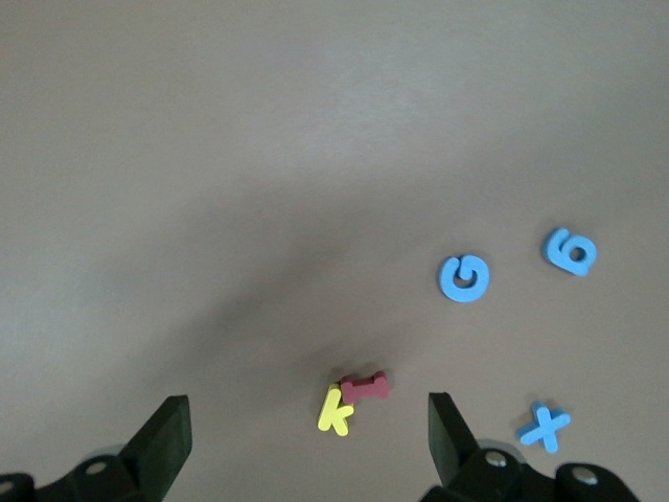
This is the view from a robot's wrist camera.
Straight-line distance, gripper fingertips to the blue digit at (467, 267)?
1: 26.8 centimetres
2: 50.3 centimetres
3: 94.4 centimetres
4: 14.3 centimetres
4
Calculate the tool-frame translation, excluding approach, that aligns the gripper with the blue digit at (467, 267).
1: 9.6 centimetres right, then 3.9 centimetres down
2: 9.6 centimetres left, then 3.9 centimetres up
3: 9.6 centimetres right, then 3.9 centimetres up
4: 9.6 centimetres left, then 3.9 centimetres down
3
